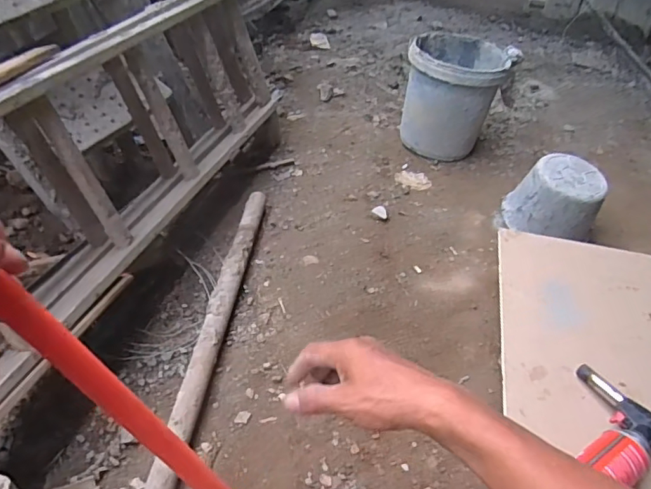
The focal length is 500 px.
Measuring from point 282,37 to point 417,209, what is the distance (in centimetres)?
124.7

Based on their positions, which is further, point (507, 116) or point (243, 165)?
point (507, 116)

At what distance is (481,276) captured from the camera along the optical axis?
48.80 inches

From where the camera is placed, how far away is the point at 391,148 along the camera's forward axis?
1660mm

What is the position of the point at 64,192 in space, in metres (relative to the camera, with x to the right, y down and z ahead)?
(-0.507, -0.101, 0.977)

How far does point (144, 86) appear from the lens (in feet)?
3.606

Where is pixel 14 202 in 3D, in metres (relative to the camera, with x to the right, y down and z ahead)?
(-0.820, -0.110, 1.327)

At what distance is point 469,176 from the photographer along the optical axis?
5.100 feet

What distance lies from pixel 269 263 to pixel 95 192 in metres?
0.440

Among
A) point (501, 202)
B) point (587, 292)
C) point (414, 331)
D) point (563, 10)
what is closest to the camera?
point (587, 292)

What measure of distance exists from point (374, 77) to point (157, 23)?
3.424ft

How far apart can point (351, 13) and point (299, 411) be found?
7.769ft

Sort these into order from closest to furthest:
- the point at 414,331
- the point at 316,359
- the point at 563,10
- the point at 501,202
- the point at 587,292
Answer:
the point at 316,359 < the point at 587,292 < the point at 414,331 < the point at 501,202 < the point at 563,10

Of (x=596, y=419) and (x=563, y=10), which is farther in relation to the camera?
(x=563, y=10)

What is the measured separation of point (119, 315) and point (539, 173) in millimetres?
1084

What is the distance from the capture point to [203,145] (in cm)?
135.4

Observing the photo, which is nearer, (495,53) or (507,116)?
(495,53)

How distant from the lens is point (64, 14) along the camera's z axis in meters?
1.258

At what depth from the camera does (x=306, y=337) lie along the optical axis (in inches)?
42.72

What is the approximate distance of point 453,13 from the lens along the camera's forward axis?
2461mm

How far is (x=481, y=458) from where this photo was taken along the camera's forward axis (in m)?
0.353

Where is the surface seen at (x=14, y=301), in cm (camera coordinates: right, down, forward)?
(-17.7, 3.2, 28.5)

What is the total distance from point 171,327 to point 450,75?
100.7cm
